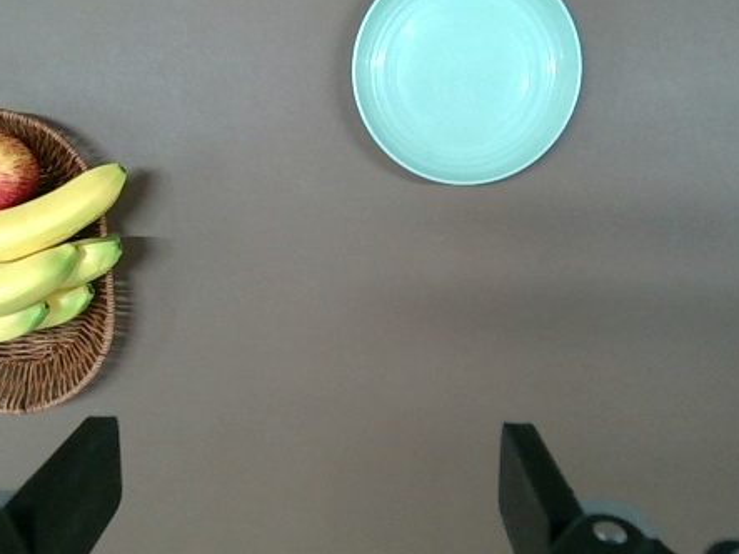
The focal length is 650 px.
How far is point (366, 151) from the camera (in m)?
0.592
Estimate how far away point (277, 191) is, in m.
0.597
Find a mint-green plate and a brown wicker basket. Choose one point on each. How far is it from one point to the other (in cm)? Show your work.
Mint-green plate: at (467, 47), depth: about 57.8 cm
Brown wicker basket: at (25, 374), depth: about 60.6 cm
Gap across the image: about 50.9 cm
Depth gap = 60.6 - 57.8 = 2.8 cm
Distance = sqrt(gap across the image^2 + depth gap^2) = sqrt(50.9^2 + 2.8^2) = 51.0 cm
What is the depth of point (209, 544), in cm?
63.9
